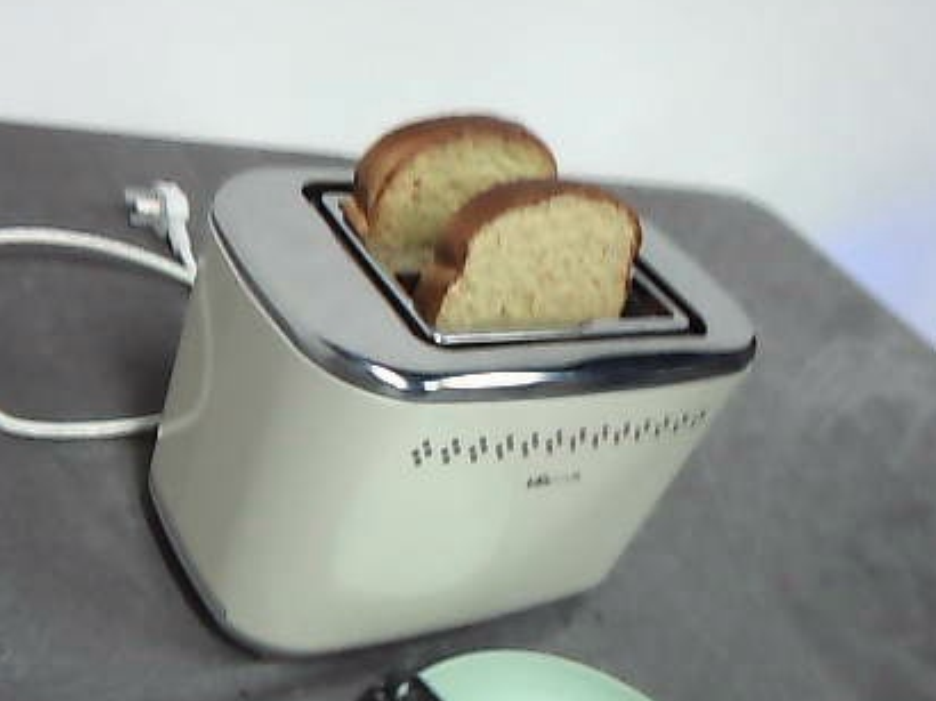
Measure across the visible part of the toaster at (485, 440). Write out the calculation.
True size ~ 24.8 cm
Edge pixels: (167, 391), (677, 470)
Size in the image = sqrt((677 - 167)**2 + (470 - 391)**2) = 516 px
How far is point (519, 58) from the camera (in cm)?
97.0
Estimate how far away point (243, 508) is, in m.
0.433
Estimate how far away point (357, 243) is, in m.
0.432
